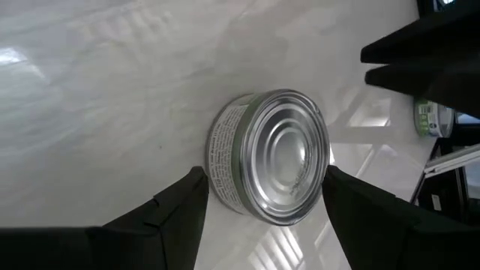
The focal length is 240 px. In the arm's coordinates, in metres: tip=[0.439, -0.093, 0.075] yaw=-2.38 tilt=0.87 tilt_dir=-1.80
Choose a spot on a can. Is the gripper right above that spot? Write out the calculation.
Can: at (274, 157)
Spot straight below the gripper: (241, 177)
Offset right in the image ≈ 0.022 m
Offset up in the image ≈ 0.010 m
Image right, in the arm's axes = (cos(yaw), sin(yaw)) = (cos(-2.38), sin(-2.38)) = (-0.724, -0.690)
Image up, in the arm's axes = (-sin(yaw), cos(yaw)) = (0.690, -0.724)
Move = offset right * image right + offset up * image up = 0.022 * (-0.724, -0.690) + 0.010 * (0.690, -0.724) = (-0.009, -0.022) m
New position = tip + move = (0.439, -0.093) + (-0.009, -0.022) = (0.430, -0.115) m
Distance to move = sqrt((-0.009)^2 + (-0.022)^2) = 0.024 m
Lined up (within 0.02 m)? 0.024 >= 0.02, so no
